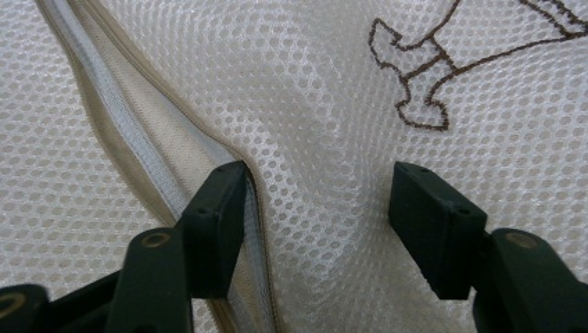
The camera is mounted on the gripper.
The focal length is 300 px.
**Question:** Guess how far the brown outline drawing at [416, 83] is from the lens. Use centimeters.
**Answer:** ~11.8 centimeters

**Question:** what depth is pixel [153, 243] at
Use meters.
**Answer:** ~0.063 meters

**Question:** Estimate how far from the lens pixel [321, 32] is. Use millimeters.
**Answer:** ~98 millimeters

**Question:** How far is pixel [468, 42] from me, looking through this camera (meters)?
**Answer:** ~0.127 meters

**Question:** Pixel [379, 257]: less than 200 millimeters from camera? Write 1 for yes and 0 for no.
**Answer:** 1

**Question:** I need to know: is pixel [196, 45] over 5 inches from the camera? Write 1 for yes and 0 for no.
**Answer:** 0

